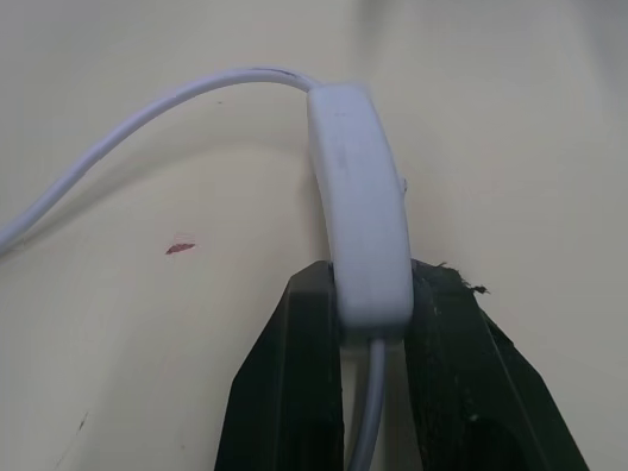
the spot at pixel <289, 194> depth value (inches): 5.2
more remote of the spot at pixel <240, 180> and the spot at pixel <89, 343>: spot at pixel <240, 180>
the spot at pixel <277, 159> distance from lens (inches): 5.5
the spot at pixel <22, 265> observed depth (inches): 5.1
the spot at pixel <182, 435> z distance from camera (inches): 3.9
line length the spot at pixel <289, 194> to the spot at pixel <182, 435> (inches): 2.6
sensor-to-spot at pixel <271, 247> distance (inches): 4.9
